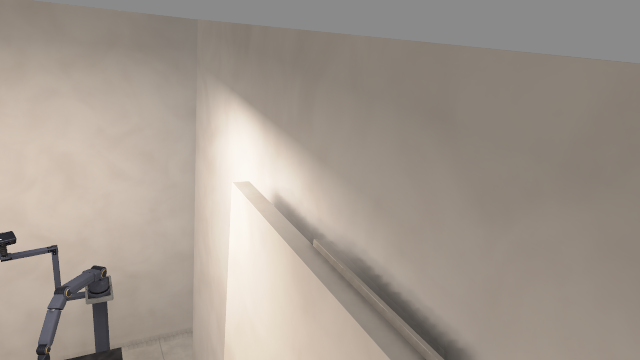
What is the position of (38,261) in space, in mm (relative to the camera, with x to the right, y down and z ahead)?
(-2049, 593, 3131)

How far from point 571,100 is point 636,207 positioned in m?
0.179

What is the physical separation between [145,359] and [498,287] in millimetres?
3537

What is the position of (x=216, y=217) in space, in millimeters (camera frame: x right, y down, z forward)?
(-608, 220, 2527)

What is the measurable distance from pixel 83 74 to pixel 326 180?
2330 millimetres

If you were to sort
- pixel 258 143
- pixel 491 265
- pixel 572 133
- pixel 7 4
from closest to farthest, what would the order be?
pixel 572 133 < pixel 491 265 < pixel 258 143 < pixel 7 4

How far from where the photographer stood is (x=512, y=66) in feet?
2.419

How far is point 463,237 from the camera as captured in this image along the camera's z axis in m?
0.858

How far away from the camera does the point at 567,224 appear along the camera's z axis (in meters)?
0.669

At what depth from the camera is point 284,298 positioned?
1.262m

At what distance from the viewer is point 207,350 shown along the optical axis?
2.949 metres

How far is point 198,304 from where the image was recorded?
10.231 ft

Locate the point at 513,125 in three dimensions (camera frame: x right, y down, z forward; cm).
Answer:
(33.4, -9.4, 74.2)

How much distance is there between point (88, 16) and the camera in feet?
9.123

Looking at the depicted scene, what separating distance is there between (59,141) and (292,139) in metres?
2.193

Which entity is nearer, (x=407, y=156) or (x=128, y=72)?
(x=407, y=156)

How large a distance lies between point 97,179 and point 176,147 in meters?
0.600

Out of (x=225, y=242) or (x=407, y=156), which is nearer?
(x=407, y=156)

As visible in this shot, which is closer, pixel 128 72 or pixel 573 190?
pixel 573 190

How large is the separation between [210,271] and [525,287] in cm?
229.1

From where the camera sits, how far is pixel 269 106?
1707 millimetres

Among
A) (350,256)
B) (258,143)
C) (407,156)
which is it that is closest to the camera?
(407,156)

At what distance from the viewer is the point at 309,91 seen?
1.400m
